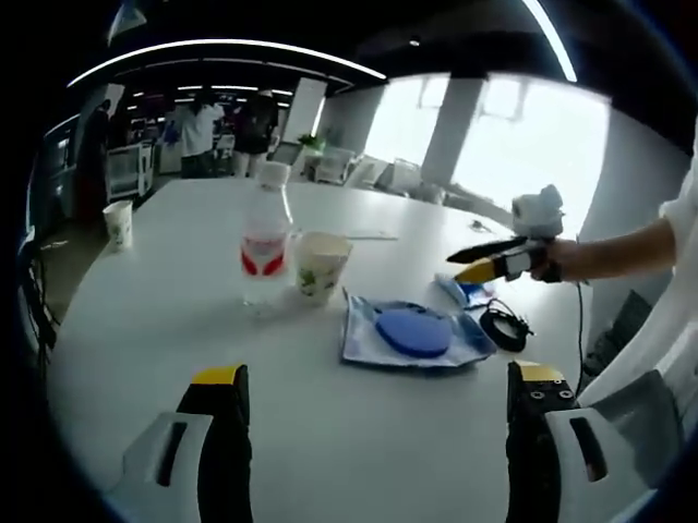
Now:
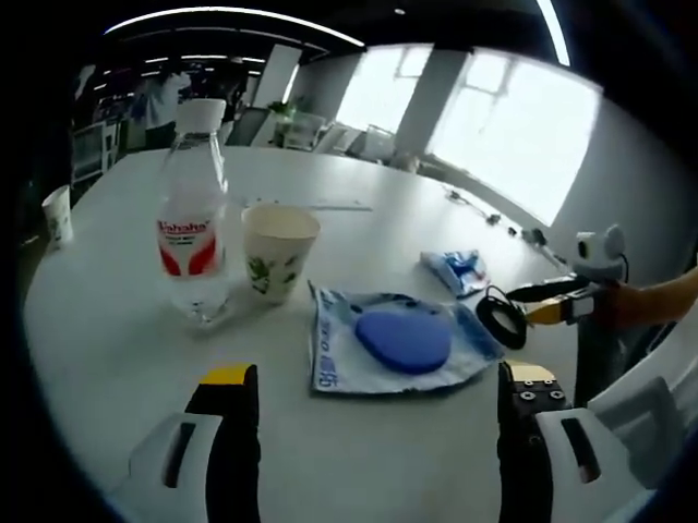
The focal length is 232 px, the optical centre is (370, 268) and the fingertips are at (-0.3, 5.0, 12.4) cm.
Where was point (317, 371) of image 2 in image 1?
[346, 348]
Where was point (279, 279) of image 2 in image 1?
[322, 285]
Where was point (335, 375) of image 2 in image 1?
[359, 351]
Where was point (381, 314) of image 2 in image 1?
[396, 315]
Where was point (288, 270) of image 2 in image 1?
[328, 279]
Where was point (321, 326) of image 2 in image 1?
[350, 319]
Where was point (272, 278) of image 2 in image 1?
[317, 284]
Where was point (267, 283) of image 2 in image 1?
[314, 288]
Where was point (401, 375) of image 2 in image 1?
[409, 356]
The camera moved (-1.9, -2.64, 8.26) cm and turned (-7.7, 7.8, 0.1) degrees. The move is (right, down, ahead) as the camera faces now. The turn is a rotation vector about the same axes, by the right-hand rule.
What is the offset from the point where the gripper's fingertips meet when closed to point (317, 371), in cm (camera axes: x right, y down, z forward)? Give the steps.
Same point in image 1: (346, 348)
Lens distortion: too large to triangulate
Depth by eye ≈ 16.2 cm
Right of the camera ≈ -4.1 cm
Down from the camera ≈ 7.9 cm
From the fingertips = (right, down, depth) - fingertips = (-4.1, 7.9, 16.2) - (-0.3, 5.0, 12.4) = (-3.8, 2.9, 3.8) cm
Between the fingers? no
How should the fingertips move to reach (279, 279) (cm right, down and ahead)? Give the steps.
Same point in image 1: (322, 285)
Lens distortion: small
With the camera's turn undone = (322, 285) rotated by (7.7, -7.8, -0.1) degrees = (288, 254)
Parallax in y = 254 - 279 = -25 px
Pixels from centre = 254 - 268 = -14 px
Depth = (focal length × move down - pixels from centre × move ahead) / parallax = (232 × (-2.64) - (-14) × 8.26) / (-25) = (-612.48 - (-115.64)) / (-25) = -496.84 / (-25) = 19.9 cm
Right of the camera ≈ -8.2 cm
Down from the camera ≈ 1.0 cm
From the fingertips = (right, down, depth) - fingertips = (-8.2, 1.0, 19.9) - (-0.3, 5.0, 12.4) = (-7.9, -4.0, 7.5) cm
Between the fingers? no
